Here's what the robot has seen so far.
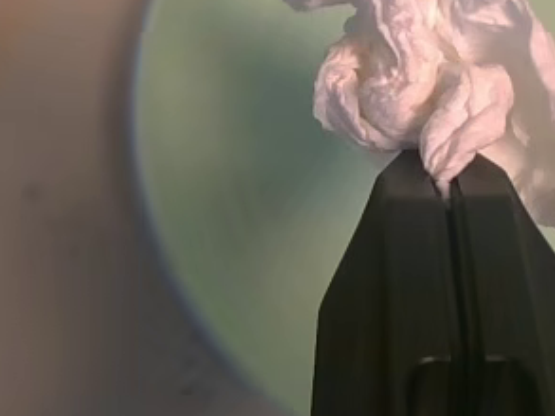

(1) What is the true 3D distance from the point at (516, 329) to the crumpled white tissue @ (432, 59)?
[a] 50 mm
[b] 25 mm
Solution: a
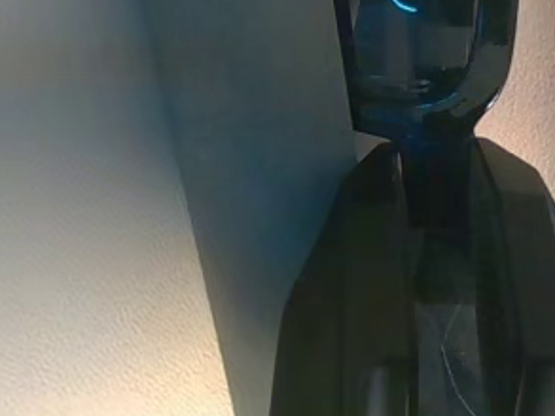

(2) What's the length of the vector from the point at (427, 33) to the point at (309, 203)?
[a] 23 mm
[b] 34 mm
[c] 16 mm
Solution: b
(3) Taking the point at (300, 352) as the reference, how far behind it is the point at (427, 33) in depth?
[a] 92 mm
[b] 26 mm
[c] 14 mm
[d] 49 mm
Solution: b
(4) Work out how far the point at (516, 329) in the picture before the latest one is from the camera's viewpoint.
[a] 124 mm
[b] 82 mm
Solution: b
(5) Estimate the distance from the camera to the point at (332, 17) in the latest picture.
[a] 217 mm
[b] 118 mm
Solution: b
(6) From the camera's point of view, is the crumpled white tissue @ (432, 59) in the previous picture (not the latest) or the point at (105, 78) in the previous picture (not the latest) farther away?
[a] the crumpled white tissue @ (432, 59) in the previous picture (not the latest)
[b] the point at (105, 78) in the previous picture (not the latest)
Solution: b
